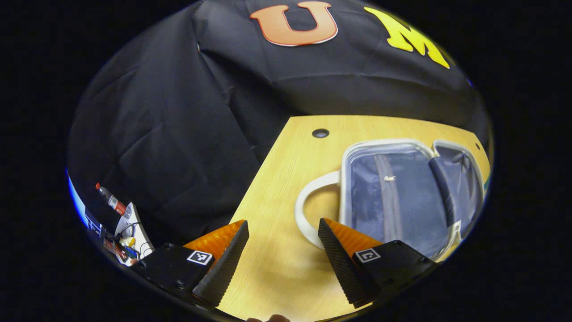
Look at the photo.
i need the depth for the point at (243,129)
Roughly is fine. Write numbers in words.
fifty centimetres
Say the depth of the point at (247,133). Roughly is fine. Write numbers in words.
fifty-one centimetres
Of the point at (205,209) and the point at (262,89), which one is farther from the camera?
the point at (205,209)
